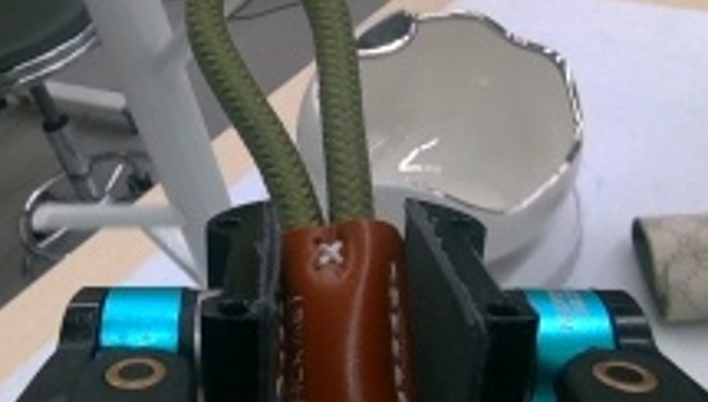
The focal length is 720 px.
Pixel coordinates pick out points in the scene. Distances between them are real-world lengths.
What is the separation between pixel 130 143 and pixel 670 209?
1541 millimetres

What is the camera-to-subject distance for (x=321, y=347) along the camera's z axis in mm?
93

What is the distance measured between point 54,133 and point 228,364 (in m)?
1.268

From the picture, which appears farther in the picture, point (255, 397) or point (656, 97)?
point (656, 97)

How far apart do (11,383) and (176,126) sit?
0.235m

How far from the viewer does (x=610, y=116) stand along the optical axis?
475mm

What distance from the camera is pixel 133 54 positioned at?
0.649ft

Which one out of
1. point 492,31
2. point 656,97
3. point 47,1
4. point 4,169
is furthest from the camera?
point 4,169

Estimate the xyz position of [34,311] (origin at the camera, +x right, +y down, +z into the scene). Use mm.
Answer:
(-197, 68, 417)

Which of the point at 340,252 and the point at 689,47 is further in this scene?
the point at 689,47

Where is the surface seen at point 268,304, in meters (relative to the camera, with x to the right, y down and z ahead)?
(-0.010, 0.012, 0.082)

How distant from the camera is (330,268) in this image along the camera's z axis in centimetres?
9.7

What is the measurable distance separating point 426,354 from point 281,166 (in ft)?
0.118

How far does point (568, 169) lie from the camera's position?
1.068 feet

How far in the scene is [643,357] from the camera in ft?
0.264

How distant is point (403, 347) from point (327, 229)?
0.019m

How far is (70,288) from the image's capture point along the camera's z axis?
1.400 ft

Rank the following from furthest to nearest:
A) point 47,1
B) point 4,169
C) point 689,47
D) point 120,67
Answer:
point 4,169 > point 47,1 > point 689,47 > point 120,67

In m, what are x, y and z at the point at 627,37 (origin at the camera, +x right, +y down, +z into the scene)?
(0.192, -0.115, 0.542)

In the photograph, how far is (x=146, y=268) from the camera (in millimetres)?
423

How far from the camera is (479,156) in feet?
1.266

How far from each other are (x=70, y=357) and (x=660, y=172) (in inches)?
15.83

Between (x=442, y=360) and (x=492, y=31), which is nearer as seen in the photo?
(x=442, y=360)
